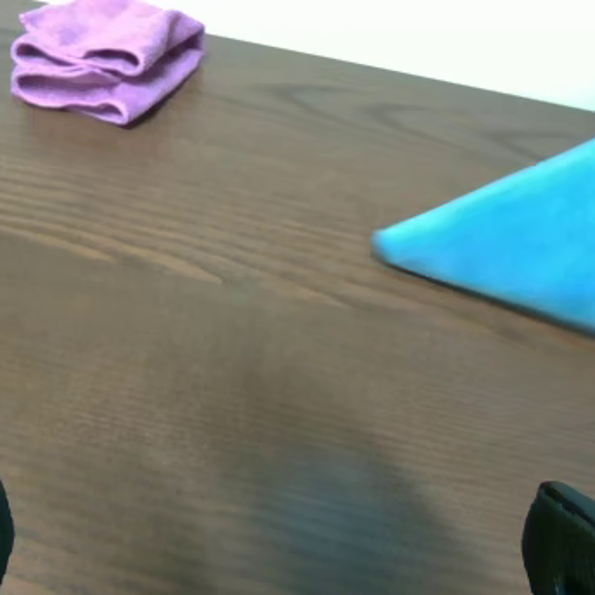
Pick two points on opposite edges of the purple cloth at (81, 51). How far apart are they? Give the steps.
Real size ≈ 12.7 cm
Edge pixels: (20, 37), (185, 75)
Size in the image = √((185 − 20)² + (75 − 37)²) = 169 px
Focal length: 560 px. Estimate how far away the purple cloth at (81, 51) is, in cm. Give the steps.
Depth = focal length × real size / size in the image = 560 × 12.7 / 169 = 42.1 cm
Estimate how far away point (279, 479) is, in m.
0.245
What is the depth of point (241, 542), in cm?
22.4
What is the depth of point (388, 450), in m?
0.262
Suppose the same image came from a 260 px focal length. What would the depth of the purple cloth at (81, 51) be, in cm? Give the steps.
Depth = focal length × real size / size in the image = 260 × 12.7 / 169 = 19.5 cm
